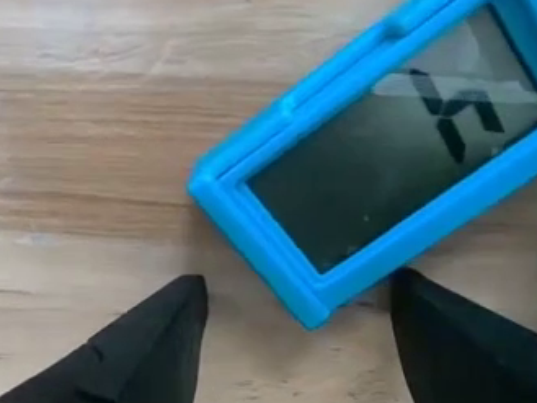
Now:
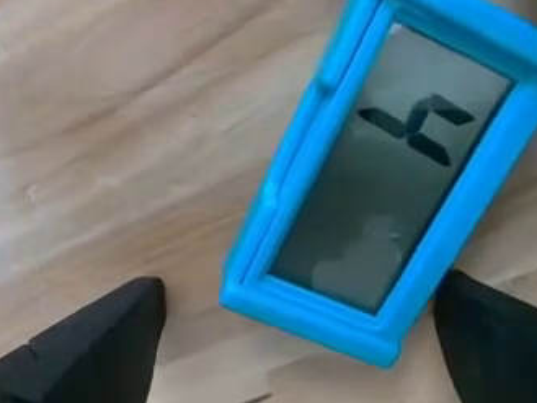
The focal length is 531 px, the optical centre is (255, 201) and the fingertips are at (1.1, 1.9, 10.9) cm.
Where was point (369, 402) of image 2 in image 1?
[258, 365]
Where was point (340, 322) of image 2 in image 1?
[288, 262]
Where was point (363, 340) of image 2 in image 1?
[300, 290]
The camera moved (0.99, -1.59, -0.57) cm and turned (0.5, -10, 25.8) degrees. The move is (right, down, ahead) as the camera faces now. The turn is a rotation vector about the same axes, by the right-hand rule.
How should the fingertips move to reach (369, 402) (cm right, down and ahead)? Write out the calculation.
Match in image 1: (258, 365)
Lens distortion: small
Corrected for the turn = (258, 365) rotated by (-0.5, 10, -25.8) degrees = (424, 335)
Disparity in y = 335 - 402 = -67 px
Pixels from centre = 335 - 201 = 134 px
Depth = (focal length * move down - pixels from centre * move ahead) / disparity = (531 * (-1.59) - 134 * (-0.57)) / (-67) = (-844.29 - (-76.38)) / (-67) = -767.91 / (-67) = 11.5 cm
Right of the camera = (x - centre x) * depth / focal length = (369 - 255) * 11.5 / 531 = 2.5 cm
Down from the camera = (y - centre y) * depth / focal length = (402 - 201) * 11.5 / 531 = 4.4 cm
From the fingertips = (right, down, depth) - fingertips = (2.5, 4.4, 11.5) - (1.1, 1.9, 10.9) = (1.4, 2.5, 0.6) cm
Between the fingers? no
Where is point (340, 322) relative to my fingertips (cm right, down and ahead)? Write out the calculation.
Match in image 1: (288, 262)
Lens distortion: small
Corrected for the turn = (288, 262) rotated by (-0.5, 10, -25.8) degrees = (405, 226)
Disparity in y = 226 - 322 = -96 px
Pixels from centre = 226 - 201 = 25 px
Depth = (focal length * move down - pixels from centre * move ahead) / disparity = (531 * (-1.59) - 25 * (-0.57)) / (-96) = (-844.29 - (-14.25)) / (-96) = -830.04 / (-96) = 8.6 cm
Right of the camera = (x - centre x) * depth / focal length = (340 - 255) * 8.6 / 531 = 1.4 cm
Down from the camera = (y - centre y) * depth / focal length = (322 - 201) * 8.6 / 531 = 2.0 cm
From the fingertips = (right, down, depth) - fingertips = (1.4, 2.0, 8.6) - (1.1, 1.9, 10.9) = (0.3, 0.1, -2.3) cm
Between the fingers? yes
